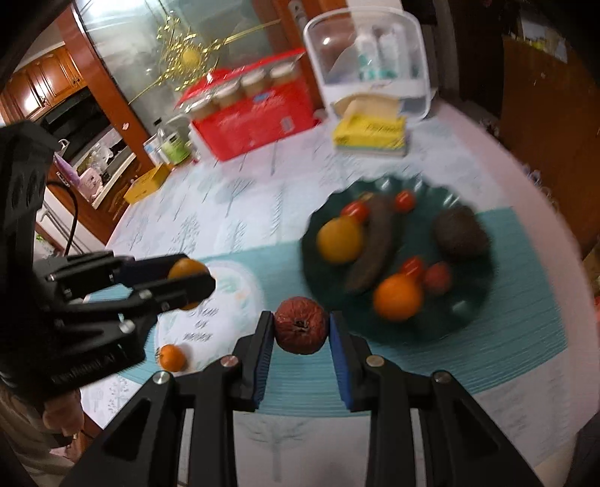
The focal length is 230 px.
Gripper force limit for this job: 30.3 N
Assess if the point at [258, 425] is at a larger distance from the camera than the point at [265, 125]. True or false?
false

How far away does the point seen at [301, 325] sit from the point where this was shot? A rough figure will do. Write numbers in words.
eleven centimetres

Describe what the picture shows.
A black gripper holds a wrinkled brownish-red round fruit over a table with a dark green plate of fruit and vegetables, while another gripper at the left holds a small orange fruit.

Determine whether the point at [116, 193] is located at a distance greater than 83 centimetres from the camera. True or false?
true

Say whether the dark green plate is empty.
No, the plate has fruit and vegetables on it.

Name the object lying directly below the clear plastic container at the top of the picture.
A yellow packet

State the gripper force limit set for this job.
30.3 N

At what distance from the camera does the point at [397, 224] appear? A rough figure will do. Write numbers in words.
twenty-six centimetres

